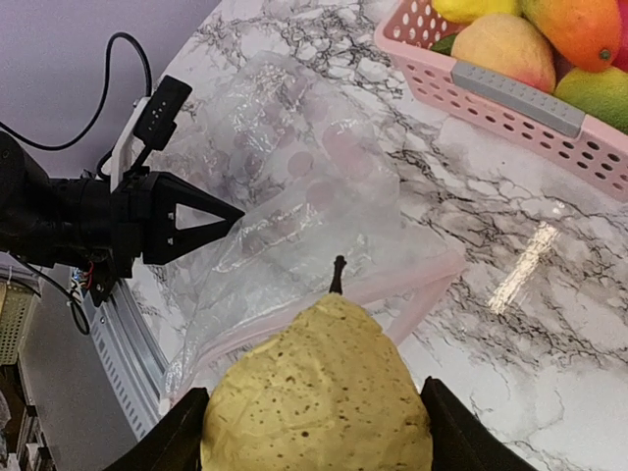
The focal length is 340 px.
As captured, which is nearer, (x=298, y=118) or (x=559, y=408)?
(x=559, y=408)

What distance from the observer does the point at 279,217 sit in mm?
306

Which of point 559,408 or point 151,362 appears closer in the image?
point 559,408

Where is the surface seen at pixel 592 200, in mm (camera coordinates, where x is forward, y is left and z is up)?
(178, -201, 23)

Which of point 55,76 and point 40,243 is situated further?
point 55,76

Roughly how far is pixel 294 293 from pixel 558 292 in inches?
7.97

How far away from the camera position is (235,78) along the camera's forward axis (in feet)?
1.30

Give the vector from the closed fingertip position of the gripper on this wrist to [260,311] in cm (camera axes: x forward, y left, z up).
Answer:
(18.4, 4.1, -1.5)

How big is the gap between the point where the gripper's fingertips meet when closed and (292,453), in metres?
0.03

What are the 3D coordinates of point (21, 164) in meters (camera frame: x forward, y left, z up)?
(0.148, 0.169, 0.041)

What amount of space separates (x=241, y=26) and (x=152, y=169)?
24.7 centimetres

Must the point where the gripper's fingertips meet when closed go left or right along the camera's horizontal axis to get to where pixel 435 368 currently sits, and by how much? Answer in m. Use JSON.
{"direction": "right", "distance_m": 0.086}

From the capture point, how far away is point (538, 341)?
180mm

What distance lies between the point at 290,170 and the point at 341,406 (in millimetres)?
263

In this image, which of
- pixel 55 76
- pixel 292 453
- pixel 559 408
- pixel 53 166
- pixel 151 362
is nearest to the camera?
pixel 292 453

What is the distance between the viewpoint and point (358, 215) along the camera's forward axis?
0.878 feet

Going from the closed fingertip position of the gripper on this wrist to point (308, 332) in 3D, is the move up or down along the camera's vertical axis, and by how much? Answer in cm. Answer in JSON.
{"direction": "up", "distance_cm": 2.5}

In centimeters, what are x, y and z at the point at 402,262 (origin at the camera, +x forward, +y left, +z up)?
(24.1, -7.0, -2.2)

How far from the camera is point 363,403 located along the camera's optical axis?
0.07 metres

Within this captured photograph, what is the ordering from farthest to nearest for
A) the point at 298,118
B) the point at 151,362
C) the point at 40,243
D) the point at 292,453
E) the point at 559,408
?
the point at 151,362 > the point at 298,118 > the point at 40,243 > the point at 559,408 > the point at 292,453

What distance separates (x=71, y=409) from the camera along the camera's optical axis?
430 millimetres

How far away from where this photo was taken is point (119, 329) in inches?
15.53

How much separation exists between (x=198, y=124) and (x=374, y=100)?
0.23 m

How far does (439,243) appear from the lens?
0.23 meters

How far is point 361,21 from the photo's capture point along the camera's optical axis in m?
0.32

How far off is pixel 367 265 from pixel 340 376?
0.593 ft

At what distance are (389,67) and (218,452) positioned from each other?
0.32m
